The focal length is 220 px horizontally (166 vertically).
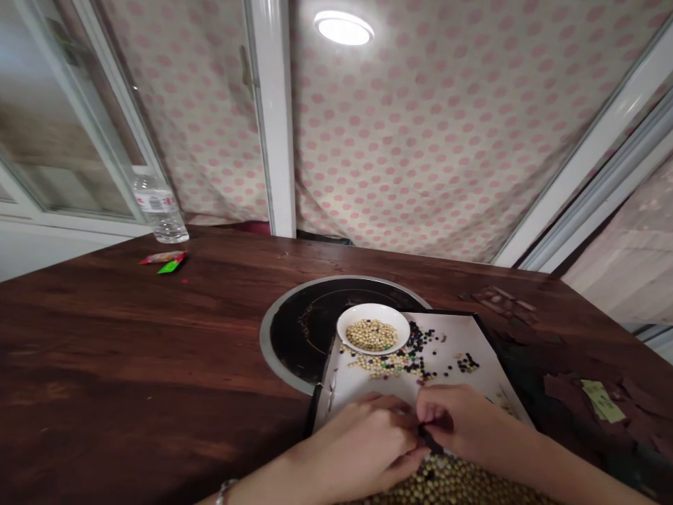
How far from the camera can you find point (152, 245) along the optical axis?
625 mm

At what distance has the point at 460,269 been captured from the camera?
601 millimetres

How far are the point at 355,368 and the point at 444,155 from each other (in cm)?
65.2

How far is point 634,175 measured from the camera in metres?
0.39

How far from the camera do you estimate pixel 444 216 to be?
657 mm

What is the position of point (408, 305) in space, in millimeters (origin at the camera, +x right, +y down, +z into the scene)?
(148, 145, 434)

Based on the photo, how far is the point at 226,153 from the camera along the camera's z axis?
26.30 inches

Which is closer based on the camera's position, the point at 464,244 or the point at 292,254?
the point at 292,254

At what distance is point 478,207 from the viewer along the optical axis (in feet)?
1.98

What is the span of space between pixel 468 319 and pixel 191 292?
0.52 meters

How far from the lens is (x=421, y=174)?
579 mm

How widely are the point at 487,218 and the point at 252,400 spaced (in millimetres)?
768

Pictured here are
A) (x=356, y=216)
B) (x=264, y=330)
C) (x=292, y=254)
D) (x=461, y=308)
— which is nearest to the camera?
(x=264, y=330)

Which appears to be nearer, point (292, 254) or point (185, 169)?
point (292, 254)

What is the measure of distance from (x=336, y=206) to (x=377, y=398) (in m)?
0.60

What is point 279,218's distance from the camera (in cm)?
69.4

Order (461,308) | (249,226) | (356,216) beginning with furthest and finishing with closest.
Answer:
(249,226) > (356,216) > (461,308)

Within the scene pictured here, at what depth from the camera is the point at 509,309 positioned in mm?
426

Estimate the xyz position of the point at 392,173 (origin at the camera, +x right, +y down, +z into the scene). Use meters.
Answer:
(0.156, -0.288, 0.591)

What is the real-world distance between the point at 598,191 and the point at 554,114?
10.89 inches

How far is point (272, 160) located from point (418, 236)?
0.50m

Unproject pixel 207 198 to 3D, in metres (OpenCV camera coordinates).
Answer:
(-0.396, -0.227, 0.796)

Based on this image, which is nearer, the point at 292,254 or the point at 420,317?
the point at 420,317
